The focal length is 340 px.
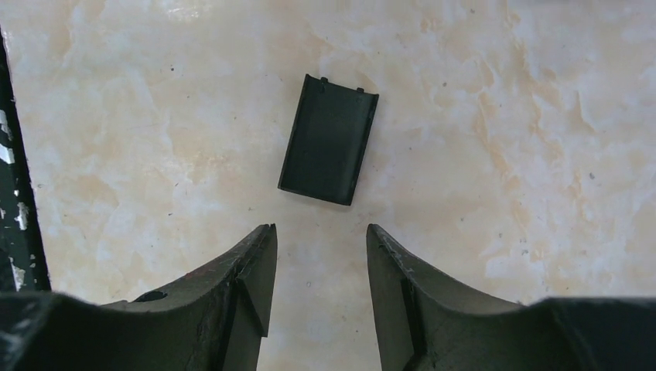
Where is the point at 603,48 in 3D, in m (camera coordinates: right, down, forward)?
(0.162, -0.083, 0.195)

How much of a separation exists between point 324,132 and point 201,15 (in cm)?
8.8

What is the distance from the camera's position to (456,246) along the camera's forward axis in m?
0.194

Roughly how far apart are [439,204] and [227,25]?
15.1 centimetres

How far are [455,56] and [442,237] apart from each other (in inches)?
4.06

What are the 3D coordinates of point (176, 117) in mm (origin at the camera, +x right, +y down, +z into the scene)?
(-79, -37, 174)

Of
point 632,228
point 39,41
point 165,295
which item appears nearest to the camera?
point 165,295

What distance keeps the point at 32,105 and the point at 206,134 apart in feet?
0.283

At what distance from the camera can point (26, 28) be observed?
16.4 cm

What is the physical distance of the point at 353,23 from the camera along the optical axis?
180 millimetres

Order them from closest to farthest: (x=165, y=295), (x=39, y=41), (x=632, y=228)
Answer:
(x=165, y=295) < (x=39, y=41) < (x=632, y=228)

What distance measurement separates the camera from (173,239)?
0.178m

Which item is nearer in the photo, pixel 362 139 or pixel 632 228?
pixel 362 139

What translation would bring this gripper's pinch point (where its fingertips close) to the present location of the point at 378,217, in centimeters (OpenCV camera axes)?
(3.2, -0.4, 3.9)

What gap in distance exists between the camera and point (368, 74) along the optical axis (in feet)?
0.600

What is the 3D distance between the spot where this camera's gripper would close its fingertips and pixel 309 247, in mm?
39

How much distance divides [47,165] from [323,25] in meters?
0.161

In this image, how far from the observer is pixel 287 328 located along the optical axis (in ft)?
0.614

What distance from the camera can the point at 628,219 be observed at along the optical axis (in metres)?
0.204

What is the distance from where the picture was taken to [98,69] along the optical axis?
0.169 metres

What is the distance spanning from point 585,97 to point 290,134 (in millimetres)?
176

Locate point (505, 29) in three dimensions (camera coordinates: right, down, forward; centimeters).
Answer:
(10.1, -9.0, 18.9)

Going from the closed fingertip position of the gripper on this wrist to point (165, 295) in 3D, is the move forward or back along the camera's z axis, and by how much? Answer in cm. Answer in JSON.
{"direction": "back", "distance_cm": 7.4}

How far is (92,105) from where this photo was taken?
170mm

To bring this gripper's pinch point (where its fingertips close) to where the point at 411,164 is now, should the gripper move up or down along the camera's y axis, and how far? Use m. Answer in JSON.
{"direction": "up", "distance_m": 0.034}

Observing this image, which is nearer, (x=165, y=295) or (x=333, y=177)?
(x=165, y=295)

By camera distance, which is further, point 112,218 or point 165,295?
point 112,218
